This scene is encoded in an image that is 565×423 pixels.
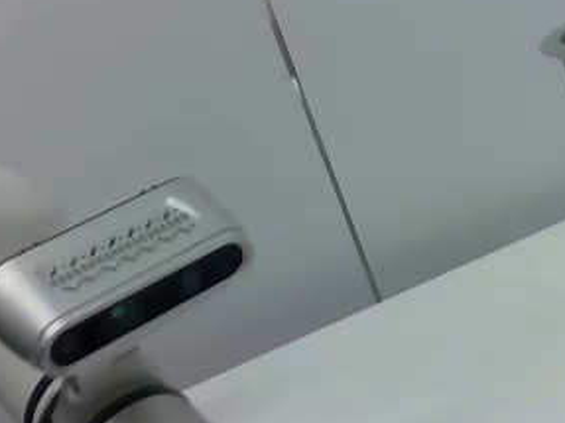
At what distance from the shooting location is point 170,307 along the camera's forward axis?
508 mm

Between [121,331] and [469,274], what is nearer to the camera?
[121,331]

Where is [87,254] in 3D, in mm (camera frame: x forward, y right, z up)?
(504, -81, -18)

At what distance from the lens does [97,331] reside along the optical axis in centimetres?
48.9

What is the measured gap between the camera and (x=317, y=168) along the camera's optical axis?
0.93m

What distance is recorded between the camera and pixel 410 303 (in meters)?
0.86

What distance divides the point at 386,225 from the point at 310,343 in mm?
136

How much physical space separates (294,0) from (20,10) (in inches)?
7.77

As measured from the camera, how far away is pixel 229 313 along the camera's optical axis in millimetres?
953

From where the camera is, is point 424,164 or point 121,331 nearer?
point 121,331

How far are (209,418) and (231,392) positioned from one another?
0.03 m

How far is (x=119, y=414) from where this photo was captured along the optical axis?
526 millimetres

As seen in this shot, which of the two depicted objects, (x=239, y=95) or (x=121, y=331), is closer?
(x=121, y=331)

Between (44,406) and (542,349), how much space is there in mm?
311

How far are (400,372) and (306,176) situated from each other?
22.3cm

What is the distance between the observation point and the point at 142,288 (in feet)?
1.62

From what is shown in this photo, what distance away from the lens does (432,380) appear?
72.8 centimetres

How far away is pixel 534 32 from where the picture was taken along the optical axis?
35.70 inches

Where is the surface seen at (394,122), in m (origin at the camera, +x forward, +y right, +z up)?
(0.920, 0.087, 0.069)

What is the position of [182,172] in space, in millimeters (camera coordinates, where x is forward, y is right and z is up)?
(917, -77, 30)

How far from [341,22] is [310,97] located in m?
0.06
